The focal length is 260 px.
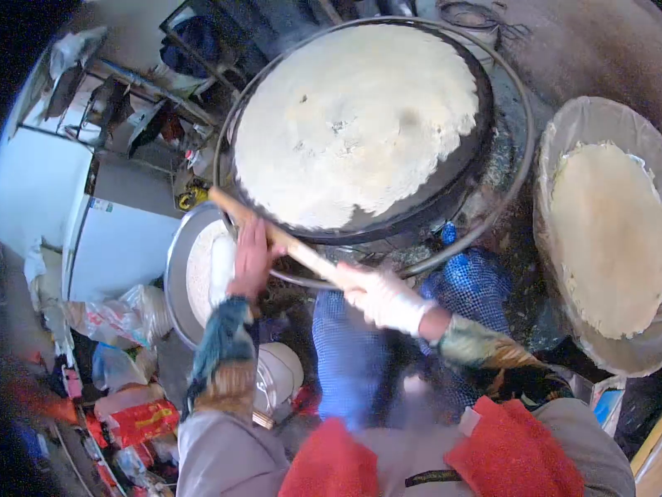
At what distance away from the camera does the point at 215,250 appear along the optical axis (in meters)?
0.848

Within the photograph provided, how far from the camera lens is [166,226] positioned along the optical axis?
1.204 metres

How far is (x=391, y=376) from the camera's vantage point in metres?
0.406

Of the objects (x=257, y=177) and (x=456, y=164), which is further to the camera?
(x=257, y=177)

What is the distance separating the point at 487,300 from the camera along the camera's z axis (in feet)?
1.188

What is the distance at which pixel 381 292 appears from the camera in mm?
340

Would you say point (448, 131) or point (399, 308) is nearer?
point (399, 308)

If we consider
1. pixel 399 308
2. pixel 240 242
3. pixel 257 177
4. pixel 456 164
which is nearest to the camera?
pixel 399 308

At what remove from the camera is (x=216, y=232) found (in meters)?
0.904

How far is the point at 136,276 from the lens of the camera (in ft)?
3.787

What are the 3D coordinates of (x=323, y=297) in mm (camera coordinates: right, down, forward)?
(-19, 110, 576)

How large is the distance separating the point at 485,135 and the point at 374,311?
36.5cm

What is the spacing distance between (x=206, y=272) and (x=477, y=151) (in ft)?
2.997

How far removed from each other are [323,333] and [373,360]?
0.451ft

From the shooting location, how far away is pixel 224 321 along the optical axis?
358 millimetres

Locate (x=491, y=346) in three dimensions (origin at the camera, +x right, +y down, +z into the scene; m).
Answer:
(0.201, 0.124, 0.258)

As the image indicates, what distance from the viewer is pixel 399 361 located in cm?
40.7

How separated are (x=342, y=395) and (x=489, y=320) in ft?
1.048

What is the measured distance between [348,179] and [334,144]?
87 mm

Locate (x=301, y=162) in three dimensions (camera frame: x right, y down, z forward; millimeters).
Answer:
(-65, -176, 502)

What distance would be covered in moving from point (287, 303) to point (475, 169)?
70.4cm

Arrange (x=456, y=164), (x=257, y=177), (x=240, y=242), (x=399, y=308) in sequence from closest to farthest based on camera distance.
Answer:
(x=399, y=308) < (x=456, y=164) < (x=240, y=242) < (x=257, y=177)
